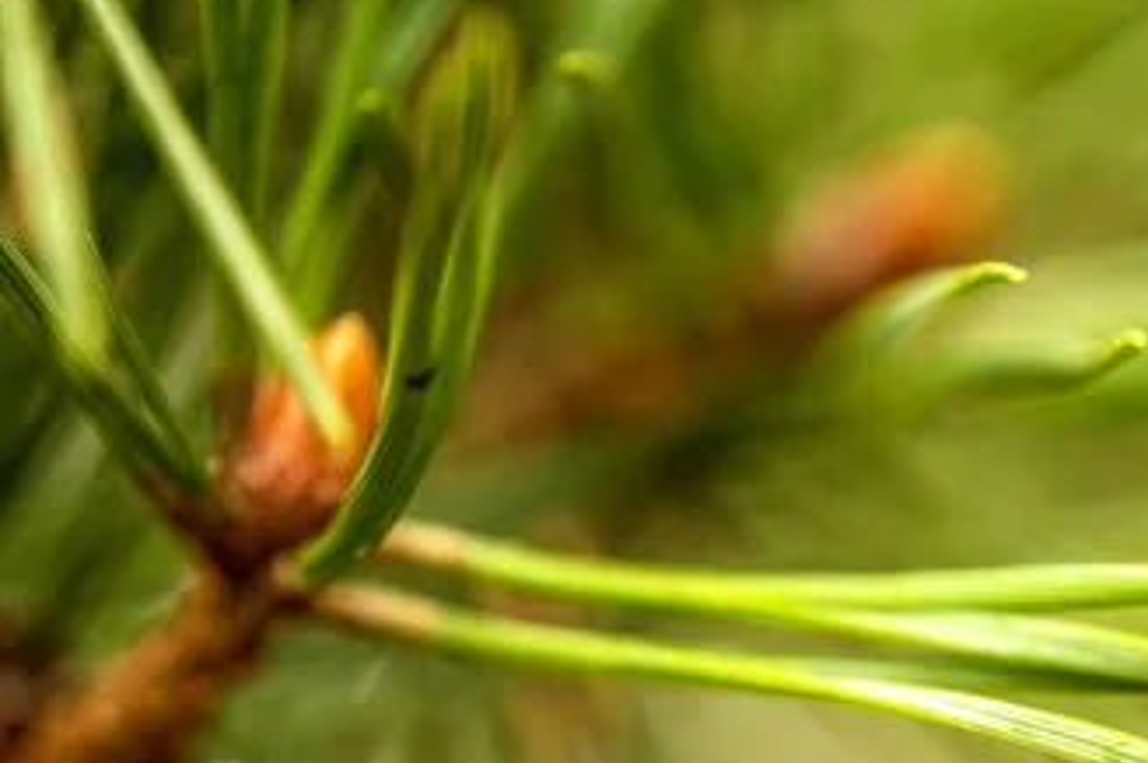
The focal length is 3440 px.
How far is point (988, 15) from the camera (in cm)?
17.7
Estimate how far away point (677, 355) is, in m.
0.164
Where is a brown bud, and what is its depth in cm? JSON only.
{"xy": [299, 449], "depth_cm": 11.5}
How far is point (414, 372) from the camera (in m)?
0.108
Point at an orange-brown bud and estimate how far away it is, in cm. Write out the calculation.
Pixel: (890, 222)
Edges: (771, 292), (999, 159)
Size in the image = sqrt((999 - 771)^2 + (292 - 159)^2) = 264 px
Actual size: about 1.2 cm
Distance = focal length * actual size / size in the image = 3440 * 1.2 / 264 = 15.6 cm
